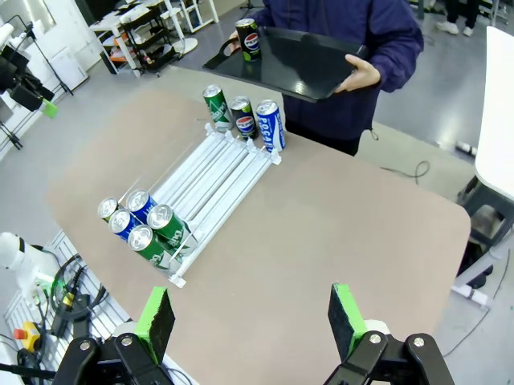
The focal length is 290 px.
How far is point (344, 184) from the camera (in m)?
0.63
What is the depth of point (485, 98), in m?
0.70
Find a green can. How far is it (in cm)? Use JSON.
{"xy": [163, 220], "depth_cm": 50.0}
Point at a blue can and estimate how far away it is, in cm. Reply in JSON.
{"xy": [140, 202], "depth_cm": 53.5}
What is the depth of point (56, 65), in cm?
287.1
